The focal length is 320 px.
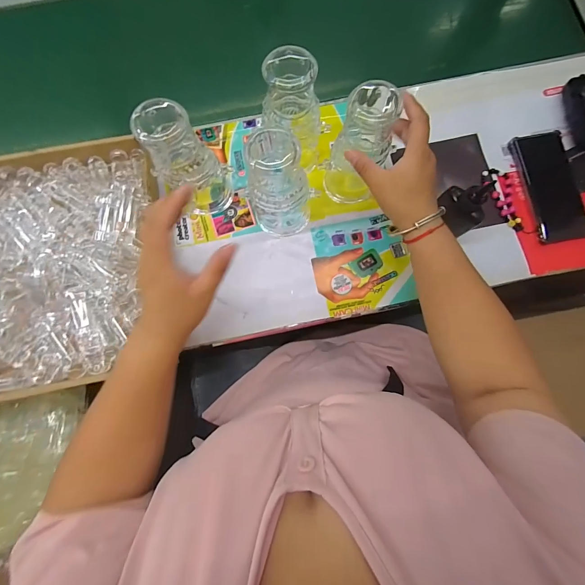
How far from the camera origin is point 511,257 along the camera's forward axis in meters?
0.445

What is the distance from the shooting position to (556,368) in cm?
66.5

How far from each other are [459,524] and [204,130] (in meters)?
0.534

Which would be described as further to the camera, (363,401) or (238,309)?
(238,309)

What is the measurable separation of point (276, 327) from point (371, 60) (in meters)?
0.814

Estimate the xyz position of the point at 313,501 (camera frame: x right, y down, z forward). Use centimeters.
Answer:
(1.7, 15.8, 25.5)

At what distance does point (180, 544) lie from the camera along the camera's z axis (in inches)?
9.33

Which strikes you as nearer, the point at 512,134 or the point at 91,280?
the point at 91,280

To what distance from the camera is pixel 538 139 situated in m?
0.447

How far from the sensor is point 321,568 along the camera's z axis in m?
0.211

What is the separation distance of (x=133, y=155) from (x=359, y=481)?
1.546 ft

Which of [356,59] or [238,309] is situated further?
[356,59]

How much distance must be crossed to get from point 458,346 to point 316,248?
219 millimetres

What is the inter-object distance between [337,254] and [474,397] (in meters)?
0.238

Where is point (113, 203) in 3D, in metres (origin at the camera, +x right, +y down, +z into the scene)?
(-0.229, -0.116, 0.403)

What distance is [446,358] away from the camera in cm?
36.4

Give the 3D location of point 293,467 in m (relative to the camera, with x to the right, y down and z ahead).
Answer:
(0.001, 0.135, 0.258)

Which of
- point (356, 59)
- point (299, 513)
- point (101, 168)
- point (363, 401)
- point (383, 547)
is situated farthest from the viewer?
point (356, 59)

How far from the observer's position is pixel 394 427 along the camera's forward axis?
0.916 feet

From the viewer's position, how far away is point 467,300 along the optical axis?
0.339 meters

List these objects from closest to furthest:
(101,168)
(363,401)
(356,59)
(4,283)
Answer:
1. (363,401)
2. (4,283)
3. (101,168)
4. (356,59)

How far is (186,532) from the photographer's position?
9.54 inches

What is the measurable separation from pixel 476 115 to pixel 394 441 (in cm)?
48.5
